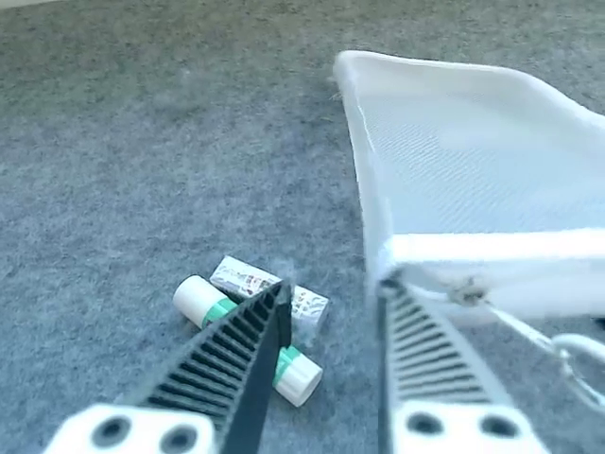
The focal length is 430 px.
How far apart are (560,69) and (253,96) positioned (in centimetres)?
24.5

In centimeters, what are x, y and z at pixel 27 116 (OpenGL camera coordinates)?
(-22.7, 9.5, -35.6)

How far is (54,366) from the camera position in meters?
0.23

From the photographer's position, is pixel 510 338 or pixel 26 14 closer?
pixel 510 338

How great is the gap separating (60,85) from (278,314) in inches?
14.38

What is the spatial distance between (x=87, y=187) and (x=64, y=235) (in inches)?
1.62

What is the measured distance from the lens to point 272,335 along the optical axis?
0.12 meters

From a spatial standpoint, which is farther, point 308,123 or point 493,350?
point 308,123

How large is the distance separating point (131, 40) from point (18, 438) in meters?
0.36

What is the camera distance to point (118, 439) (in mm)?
71

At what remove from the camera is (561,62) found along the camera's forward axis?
0.34 metres

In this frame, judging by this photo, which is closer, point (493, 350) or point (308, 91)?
point (493, 350)

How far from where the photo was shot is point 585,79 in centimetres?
33.0

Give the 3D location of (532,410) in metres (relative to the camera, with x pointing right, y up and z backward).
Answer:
(0.105, -0.081, -0.194)

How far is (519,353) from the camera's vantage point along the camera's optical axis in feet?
0.69

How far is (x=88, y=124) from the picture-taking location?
34.4 cm

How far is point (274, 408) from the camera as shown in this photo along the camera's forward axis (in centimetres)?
20.5
